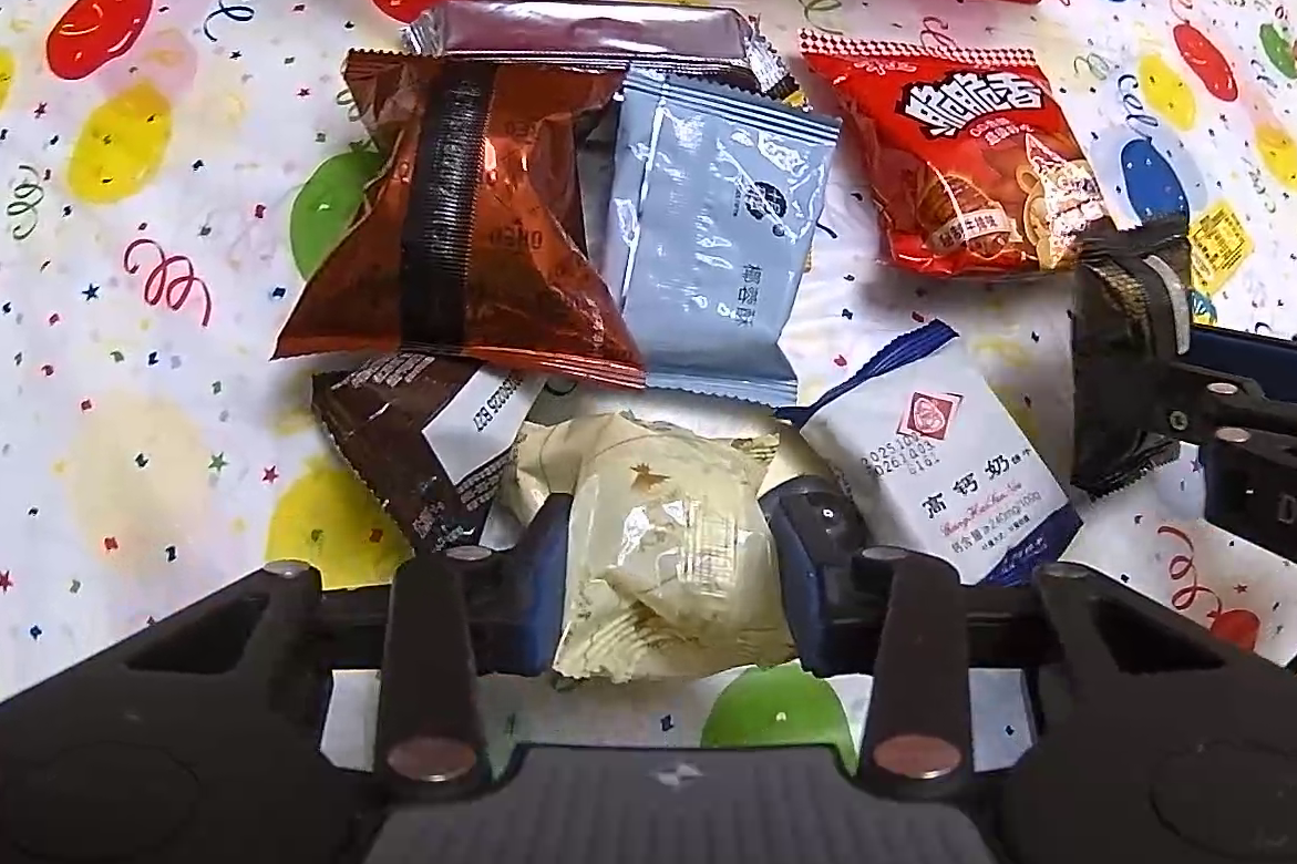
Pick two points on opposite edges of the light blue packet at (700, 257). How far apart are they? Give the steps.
True span ≈ 8.4 cm
Edges: (679, 390), (727, 87)
Apparent span = sqrt((727 - 679)^2 + (390 - 87)^2) = 307 px
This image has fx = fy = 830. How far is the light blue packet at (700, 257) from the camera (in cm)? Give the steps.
Depth = focal length * true span / apparent span = 830 * 8.4 / 307 = 22.7 cm
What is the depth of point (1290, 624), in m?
0.22
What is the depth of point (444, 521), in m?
0.17
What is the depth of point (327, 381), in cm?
19.0
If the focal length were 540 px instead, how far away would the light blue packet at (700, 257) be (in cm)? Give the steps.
Depth = focal length * true span / apparent span = 540 * 8.4 / 307 = 14.8 cm
